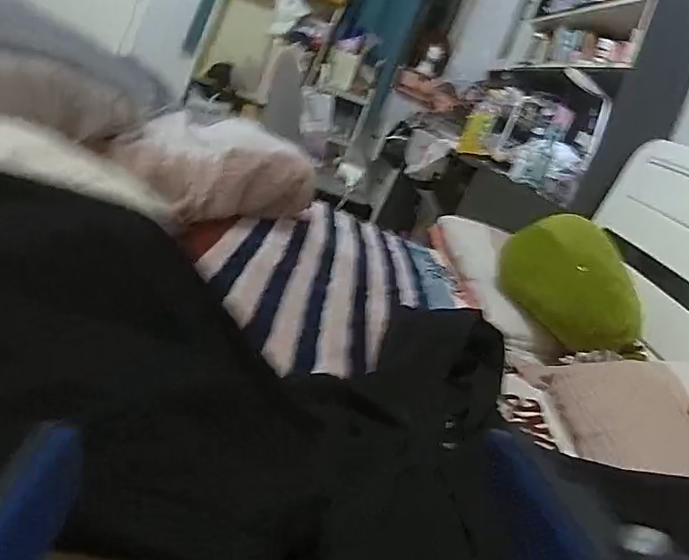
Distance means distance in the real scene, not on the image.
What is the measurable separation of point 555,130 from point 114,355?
2379 mm

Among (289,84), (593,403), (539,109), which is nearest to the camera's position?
(593,403)

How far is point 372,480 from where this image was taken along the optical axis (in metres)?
0.481

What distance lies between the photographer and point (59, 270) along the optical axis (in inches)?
7.78

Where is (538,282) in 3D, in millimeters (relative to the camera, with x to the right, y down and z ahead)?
(406, 6, 1092)

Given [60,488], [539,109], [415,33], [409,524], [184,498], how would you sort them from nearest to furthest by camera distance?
[60,488]
[184,498]
[409,524]
[539,109]
[415,33]

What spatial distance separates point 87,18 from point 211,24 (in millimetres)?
840

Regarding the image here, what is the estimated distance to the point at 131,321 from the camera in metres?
0.223

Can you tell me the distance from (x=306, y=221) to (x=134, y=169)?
593 millimetres

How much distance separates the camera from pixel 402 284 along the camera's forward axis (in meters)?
1.178

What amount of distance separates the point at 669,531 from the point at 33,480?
638mm

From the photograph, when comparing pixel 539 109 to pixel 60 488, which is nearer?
pixel 60 488

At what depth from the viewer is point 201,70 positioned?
2865mm

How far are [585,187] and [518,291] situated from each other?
2.597 feet

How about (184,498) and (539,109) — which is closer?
(184,498)

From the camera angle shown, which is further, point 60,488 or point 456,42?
point 456,42

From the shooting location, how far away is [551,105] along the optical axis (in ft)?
7.537

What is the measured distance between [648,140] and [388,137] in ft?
4.988

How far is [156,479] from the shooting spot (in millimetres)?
188

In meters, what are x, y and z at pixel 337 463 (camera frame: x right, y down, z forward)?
(-0.004, 0.166, 0.476)

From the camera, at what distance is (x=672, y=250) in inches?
50.20

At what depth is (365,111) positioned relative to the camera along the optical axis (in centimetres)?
299.4

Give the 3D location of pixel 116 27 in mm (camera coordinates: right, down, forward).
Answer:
(-1354, -1550, 2866)
